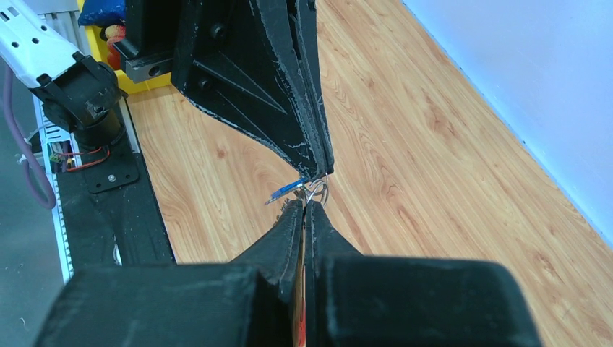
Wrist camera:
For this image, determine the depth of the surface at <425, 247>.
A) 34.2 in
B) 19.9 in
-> B
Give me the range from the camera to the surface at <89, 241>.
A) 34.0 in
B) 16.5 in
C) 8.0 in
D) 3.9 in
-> B
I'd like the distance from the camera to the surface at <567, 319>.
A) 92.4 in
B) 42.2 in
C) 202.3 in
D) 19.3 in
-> D
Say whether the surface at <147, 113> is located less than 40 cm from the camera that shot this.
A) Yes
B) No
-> B
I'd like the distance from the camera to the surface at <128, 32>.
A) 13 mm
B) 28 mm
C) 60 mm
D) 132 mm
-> D
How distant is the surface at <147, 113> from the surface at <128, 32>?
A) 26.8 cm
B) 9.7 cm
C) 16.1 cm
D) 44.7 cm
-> D
